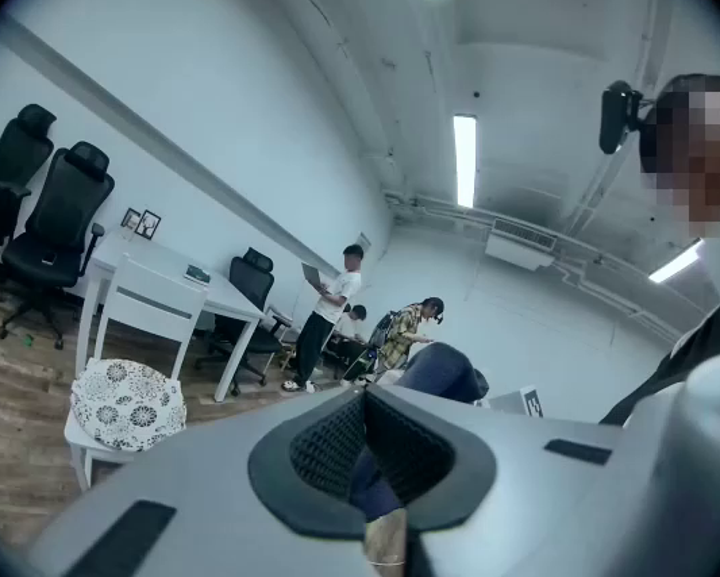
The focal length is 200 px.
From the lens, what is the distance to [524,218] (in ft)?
8.002

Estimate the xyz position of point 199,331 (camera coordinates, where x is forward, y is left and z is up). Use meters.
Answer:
(1.768, 1.657, -0.438)

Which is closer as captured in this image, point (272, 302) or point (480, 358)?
point (272, 302)

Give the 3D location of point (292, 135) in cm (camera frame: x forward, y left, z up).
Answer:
(172.1, 67.7, 153.1)

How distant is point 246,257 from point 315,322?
95.9 centimetres

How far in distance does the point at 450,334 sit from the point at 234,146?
3607 mm

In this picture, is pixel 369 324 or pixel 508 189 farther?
pixel 369 324

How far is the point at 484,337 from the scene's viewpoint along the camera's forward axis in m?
2.869

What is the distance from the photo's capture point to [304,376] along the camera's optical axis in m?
2.043

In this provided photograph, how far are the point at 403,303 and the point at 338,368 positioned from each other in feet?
5.145

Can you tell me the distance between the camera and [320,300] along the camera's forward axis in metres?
2.197

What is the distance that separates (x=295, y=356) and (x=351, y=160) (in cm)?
263.0

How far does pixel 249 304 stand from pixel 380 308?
260.0cm

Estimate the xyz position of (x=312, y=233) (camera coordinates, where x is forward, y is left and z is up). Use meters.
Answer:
(2.454, 0.586, 0.689)

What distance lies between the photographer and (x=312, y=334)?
82.44 inches

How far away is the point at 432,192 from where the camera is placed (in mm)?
2961

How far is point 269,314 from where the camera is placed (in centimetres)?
224.5

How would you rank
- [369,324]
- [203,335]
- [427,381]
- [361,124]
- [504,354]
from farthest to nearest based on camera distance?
1. [369,324]
2. [504,354]
3. [361,124]
4. [203,335]
5. [427,381]

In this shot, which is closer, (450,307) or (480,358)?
(480,358)

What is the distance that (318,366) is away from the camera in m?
2.883

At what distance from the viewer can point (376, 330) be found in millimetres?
1983

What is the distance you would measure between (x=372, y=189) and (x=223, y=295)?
8.822ft

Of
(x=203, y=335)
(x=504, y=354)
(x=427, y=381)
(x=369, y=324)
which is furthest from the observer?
(x=369, y=324)
